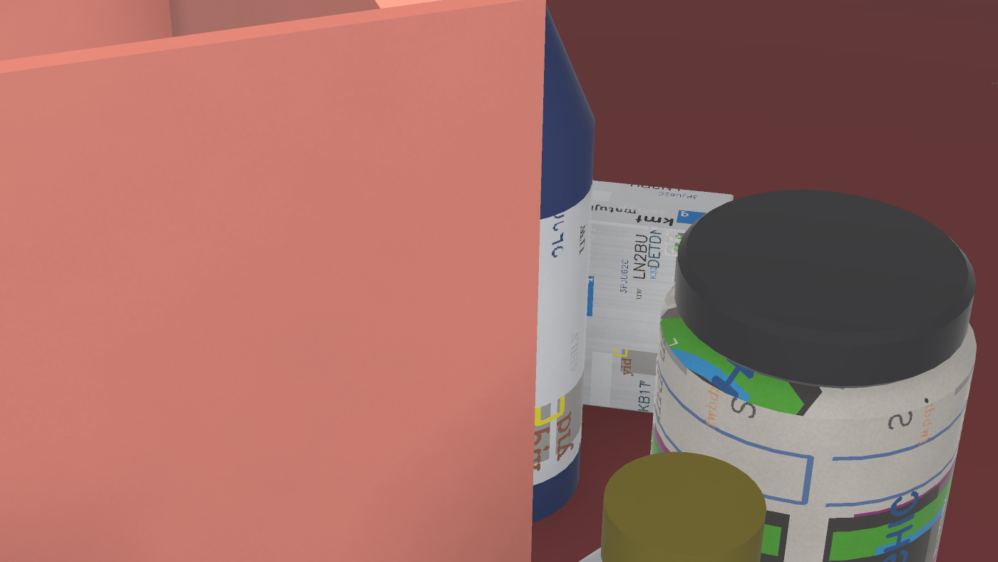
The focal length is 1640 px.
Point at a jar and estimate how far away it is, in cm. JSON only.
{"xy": [822, 368], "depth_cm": 36.6}
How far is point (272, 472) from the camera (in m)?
0.328
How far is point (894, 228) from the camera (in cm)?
40.3
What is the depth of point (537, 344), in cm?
47.6
